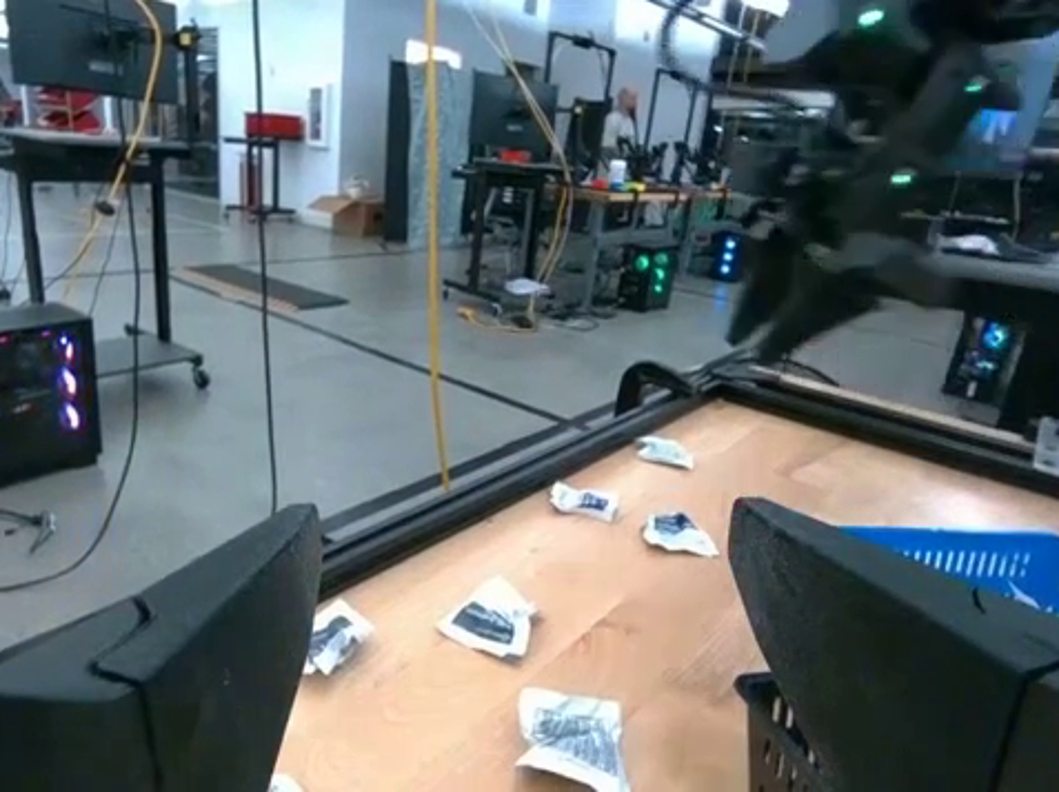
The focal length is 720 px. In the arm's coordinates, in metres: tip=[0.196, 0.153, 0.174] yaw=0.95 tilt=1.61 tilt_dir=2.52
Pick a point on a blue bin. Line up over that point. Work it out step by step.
Blue bin: pixel (1029, 566)
Where the gripper would land: below the image
Error right in the image ≈ 0.331 m
Error up in the image ≈ 0.260 m
Image right, in the arm's axes = (cos(yaw), sin(yaw)) = (cos(0.95), sin(0.95)) = (0.582, 0.813)
Image up, in the arm's axes = (-sin(yaw), cos(yaw)) = (-0.813, 0.582)
Move = error right × image right + error up × image up = 0.331 × (0.582, 0.813) + 0.260 × (-0.813, 0.582) = (-0.019, 0.420) m
Goal = tip + move = (0.196, 0.153) + (-0.019, 0.420) = (0.177, 0.573) m
Length of the move = √((-0.019)² + 0.420²) = 0.420 m
Lined up before the move (within 0.02 m)? 0.420 ≥ 0.02, so no
